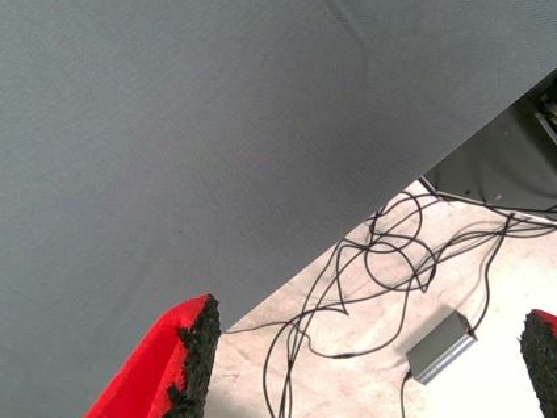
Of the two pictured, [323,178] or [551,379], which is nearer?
[551,379]

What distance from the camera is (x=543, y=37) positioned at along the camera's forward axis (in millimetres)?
215

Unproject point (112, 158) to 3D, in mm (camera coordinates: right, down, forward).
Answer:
(-76, -23, 240)

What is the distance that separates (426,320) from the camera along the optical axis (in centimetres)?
143.4

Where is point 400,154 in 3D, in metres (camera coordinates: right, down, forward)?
(0.058, -0.026, 0.240)

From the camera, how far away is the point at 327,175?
0.25m

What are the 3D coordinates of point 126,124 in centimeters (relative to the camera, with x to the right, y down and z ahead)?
(-6.7, -3.8, 23.3)

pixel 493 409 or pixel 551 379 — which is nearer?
pixel 551 379

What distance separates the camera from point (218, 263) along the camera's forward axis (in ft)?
0.88

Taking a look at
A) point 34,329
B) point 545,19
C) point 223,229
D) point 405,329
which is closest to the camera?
point 545,19

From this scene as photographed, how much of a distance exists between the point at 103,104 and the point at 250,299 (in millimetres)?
123

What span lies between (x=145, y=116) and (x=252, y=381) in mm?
1403

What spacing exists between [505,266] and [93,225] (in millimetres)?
1315

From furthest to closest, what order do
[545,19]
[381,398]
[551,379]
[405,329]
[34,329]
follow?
[381,398] → [405,329] → [34,329] → [545,19] → [551,379]

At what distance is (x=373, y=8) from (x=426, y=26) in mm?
24

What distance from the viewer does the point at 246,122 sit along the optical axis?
0.765 ft

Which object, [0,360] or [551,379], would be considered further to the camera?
[0,360]

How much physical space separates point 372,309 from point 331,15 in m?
1.27

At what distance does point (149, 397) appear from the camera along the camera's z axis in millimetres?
73

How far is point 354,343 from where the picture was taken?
1.47 metres

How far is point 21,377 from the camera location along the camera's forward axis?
11.87 inches

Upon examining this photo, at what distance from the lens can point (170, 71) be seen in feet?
0.73

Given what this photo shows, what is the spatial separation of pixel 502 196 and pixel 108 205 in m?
0.82
